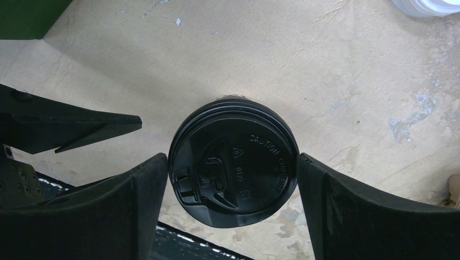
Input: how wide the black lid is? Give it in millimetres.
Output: 81 mm
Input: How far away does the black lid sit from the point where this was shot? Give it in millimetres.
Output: 143 mm
